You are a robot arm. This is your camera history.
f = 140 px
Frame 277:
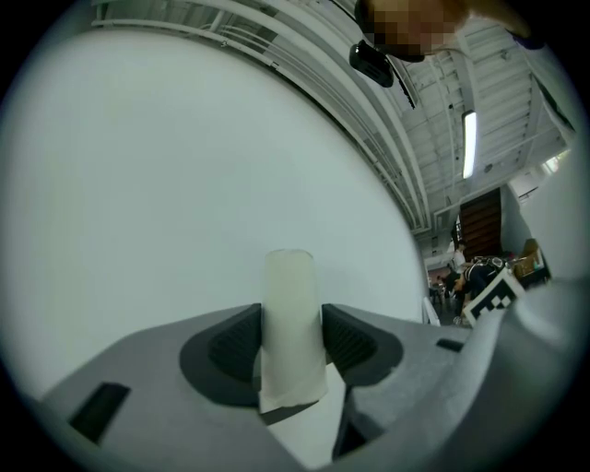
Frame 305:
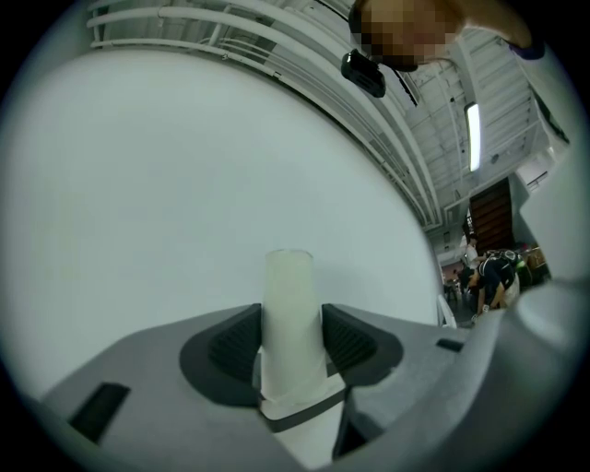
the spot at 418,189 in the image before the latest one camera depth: 1.750 meters.
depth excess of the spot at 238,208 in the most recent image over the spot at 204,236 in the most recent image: 0.053 meters.
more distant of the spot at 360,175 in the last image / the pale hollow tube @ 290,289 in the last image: The spot at 360,175 in the last image.
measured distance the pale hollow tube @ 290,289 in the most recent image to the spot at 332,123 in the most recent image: 1.457 meters.
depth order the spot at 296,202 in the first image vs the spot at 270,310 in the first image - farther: The spot at 296,202 in the first image.
